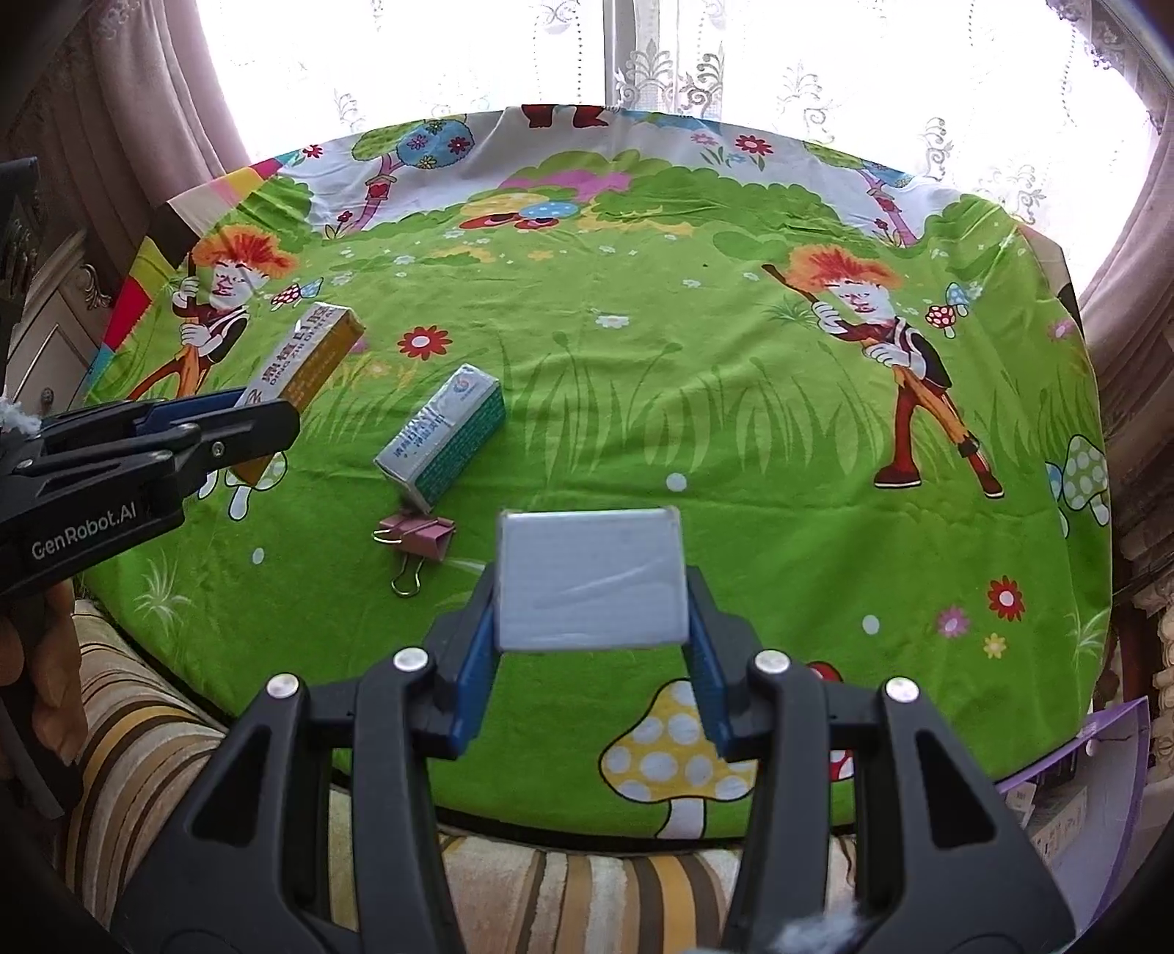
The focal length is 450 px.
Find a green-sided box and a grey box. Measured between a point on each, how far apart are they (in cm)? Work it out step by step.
Green-sided box: at (442, 435), depth ≈ 19.9 cm
Grey box: at (593, 580), depth ≈ 9.9 cm
Offset in the image plane ≈ 7.9 cm
Depth offset = 19.9 − 9.9 = 10.0 cm
Total distance = √(offset in the image plane² + depth offset²) = √(7.9² + 10.0²) = 12.7 cm
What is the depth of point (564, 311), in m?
0.29
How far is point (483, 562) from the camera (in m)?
0.20
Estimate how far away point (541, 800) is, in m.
0.14
